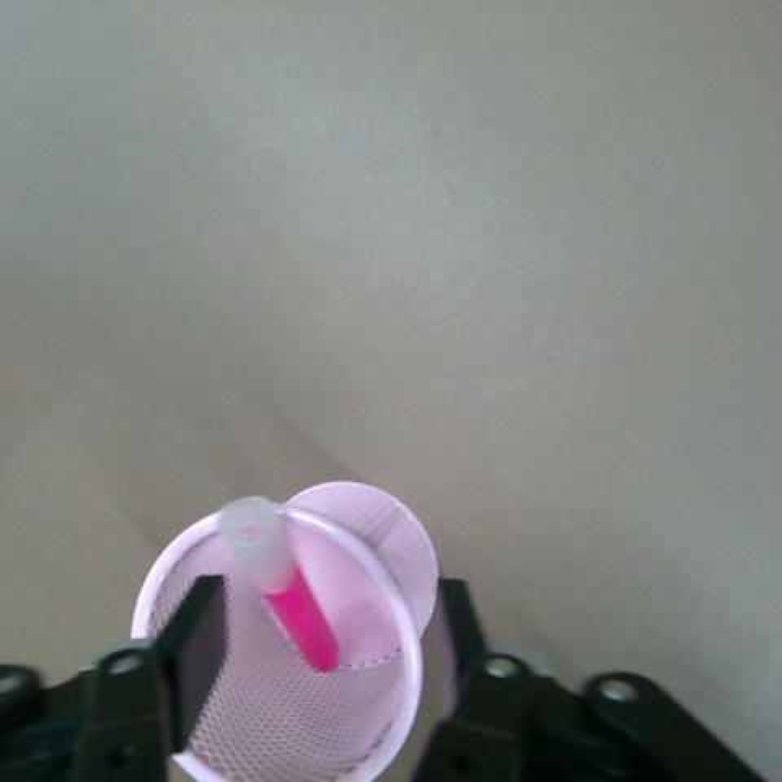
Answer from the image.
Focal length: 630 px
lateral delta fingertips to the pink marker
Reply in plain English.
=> About 2.2cm to the left, I think.
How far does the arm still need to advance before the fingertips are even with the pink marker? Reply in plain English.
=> Looks like 1.2cm.
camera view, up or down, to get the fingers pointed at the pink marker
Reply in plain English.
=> The gripper should go up.
